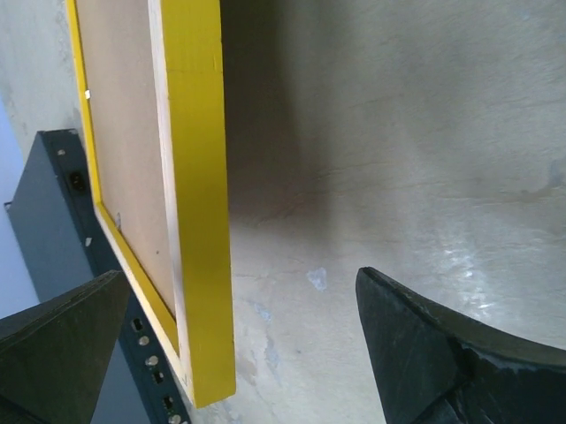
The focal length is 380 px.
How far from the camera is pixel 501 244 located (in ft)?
0.58

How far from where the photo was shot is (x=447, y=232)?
191 mm

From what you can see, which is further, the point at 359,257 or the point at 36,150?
the point at 36,150

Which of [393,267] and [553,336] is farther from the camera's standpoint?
[393,267]

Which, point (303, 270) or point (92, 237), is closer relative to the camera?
point (303, 270)

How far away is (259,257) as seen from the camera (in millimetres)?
283

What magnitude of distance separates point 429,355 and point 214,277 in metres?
0.08

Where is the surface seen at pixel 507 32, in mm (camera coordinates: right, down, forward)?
(91, -73, 159)

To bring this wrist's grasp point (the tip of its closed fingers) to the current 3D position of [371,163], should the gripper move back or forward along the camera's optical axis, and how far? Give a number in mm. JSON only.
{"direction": "forward", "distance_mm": 62}

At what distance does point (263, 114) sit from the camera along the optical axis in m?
0.25

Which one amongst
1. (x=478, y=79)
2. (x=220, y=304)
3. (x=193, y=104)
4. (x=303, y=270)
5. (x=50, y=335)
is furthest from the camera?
(x=303, y=270)

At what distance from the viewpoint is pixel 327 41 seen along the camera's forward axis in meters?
0.21

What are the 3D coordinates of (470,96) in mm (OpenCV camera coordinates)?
(83, -51, 172)

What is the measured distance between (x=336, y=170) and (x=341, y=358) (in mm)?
125

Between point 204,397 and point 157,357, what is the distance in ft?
1.00

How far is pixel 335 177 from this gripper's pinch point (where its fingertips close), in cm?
10.3

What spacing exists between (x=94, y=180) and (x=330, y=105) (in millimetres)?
280

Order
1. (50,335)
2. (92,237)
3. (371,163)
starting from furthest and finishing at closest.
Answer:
(92,237)
(371,163)
(50,335)

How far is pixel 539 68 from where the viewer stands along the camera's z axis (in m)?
0.15

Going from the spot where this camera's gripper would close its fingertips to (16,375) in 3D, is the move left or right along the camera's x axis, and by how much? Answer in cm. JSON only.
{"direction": "left", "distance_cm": 4.1}

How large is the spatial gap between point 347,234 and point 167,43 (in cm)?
15.1

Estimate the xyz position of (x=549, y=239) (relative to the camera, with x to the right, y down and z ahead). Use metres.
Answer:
(0.112, 0.012, 0.165)

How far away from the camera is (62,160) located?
1.390ft

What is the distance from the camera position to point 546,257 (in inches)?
6.55

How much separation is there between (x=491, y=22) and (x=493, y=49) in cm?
1.1

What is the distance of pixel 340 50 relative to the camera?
0.21 metres

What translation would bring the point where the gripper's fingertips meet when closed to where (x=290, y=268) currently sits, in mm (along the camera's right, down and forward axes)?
(21, 13, 118)
